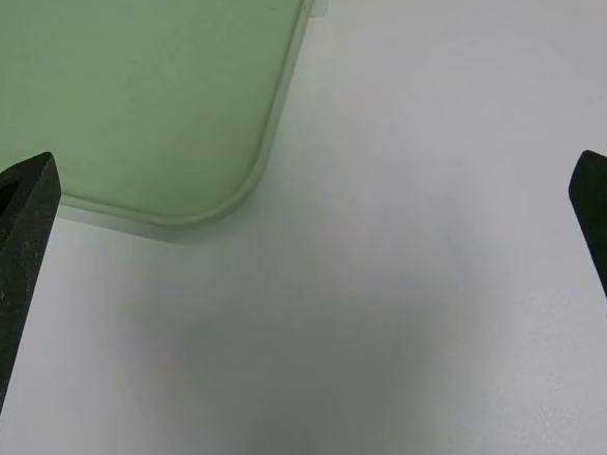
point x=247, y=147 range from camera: 27.1 cm
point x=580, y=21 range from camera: 27.4 cm
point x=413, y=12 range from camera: 28.4 cm
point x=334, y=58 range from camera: 28.1 cm
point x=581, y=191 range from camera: 12.1 cm
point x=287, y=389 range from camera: 24.2 cm
